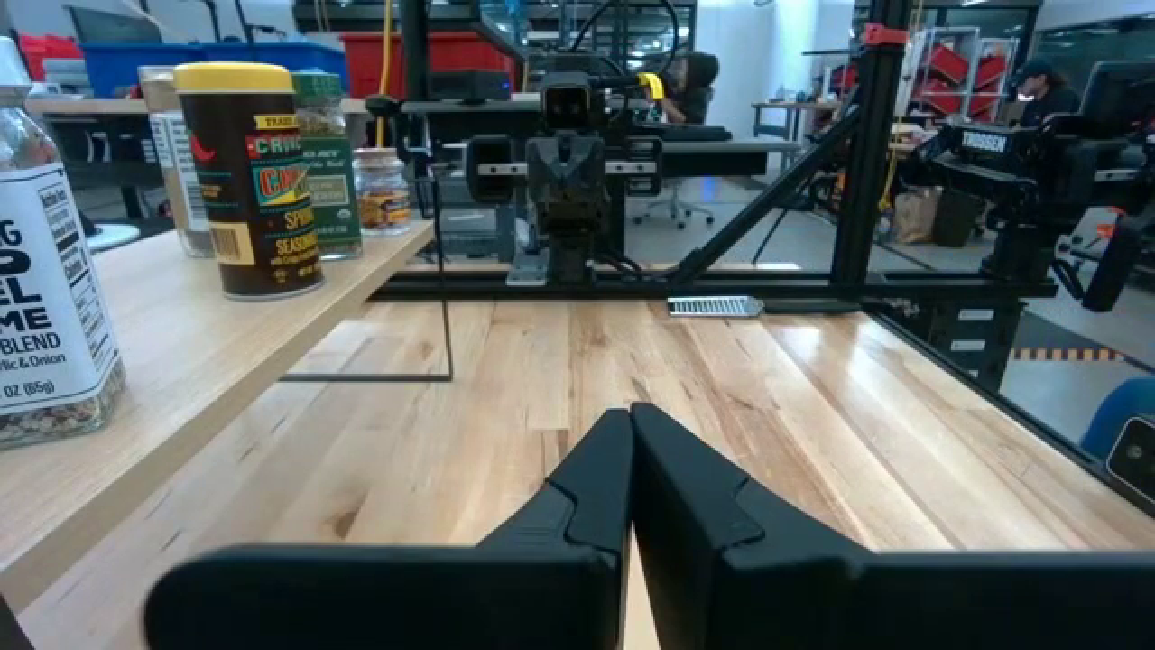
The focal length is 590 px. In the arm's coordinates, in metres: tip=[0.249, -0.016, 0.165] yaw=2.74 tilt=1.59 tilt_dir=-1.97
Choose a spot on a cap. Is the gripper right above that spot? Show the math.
Cap: at (199, 78)
Spot straight below the gripper: below the image
Gap right in the image ≈ -0.184 m
Gap up in the image ≈ 0.185 m
Image right, in the arm's axes = (cos(yaw), sin(yaw)) = (cos(2.74), sin(2.74)) = (-0.920, 0.391)
Image up, in the arm's axes = (-sin(yaw), cos(yaw)) = (-0.391, -0.920)
Move = gap right × image right + gap up × image up = -0.184 × (-0.920, 0.391) + 0.185 × (-0.391, -0.920) = (0.097, -0.242) m
Goal = tip + move = (0.249, -0.016) + (0.097, -0.242) = (0.346, -0.258) m
Length of the move = √(0.097² + (-0.242)²) = 0.261 m
Lined up (within 0.02 m)? 0.261 ≥ 0.02, so no
